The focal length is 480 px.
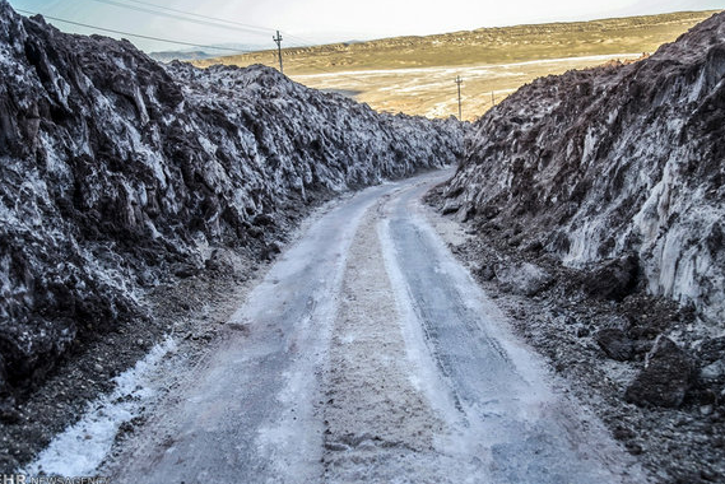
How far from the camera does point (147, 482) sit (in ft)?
22.1

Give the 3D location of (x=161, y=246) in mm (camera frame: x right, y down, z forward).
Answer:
(-6109, 136, 14608)

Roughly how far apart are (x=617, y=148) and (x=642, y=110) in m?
1.25

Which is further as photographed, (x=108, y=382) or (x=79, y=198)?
(x=79, y=198)

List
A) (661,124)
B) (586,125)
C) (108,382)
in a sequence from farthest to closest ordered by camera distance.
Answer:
1. (586,125)
2. (661,124)
3. (108,382)

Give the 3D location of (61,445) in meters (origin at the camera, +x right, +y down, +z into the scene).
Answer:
(-4.56, 3.08, 7.26)

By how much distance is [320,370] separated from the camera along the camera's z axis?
380 inches

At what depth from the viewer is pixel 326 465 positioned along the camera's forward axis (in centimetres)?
690

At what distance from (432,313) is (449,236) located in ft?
28.9

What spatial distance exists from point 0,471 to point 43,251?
4.86m

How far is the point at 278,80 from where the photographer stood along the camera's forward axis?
39696mm

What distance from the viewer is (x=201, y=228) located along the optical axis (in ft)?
56.8

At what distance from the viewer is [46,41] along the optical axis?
1344 cm

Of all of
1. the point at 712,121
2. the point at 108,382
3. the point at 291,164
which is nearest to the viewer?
the point at 108,382

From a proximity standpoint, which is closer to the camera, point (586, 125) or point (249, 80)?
point (586, 125)

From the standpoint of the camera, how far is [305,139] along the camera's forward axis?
36391 mm

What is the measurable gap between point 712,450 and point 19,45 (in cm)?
1649

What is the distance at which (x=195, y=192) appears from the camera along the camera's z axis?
17.9 meters

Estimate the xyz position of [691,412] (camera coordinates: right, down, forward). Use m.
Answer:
(5.00, 2.59, 7.31)

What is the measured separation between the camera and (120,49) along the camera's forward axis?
2009cm

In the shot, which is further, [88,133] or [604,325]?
[88,133]

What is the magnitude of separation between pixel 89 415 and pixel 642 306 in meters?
10.7

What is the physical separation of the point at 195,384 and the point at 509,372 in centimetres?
609
